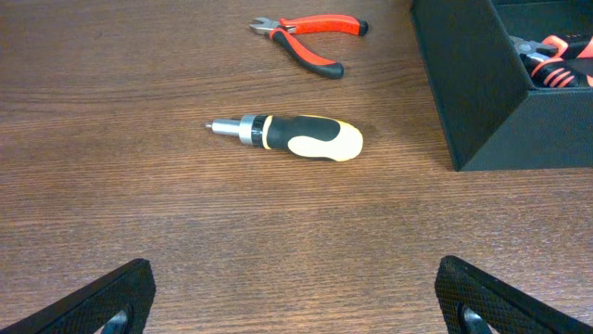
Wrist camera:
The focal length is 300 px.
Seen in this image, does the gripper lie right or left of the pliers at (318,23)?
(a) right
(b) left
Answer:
(b)
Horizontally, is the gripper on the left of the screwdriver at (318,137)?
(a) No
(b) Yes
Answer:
(b)
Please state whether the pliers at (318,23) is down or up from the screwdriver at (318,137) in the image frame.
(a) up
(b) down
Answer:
(a)
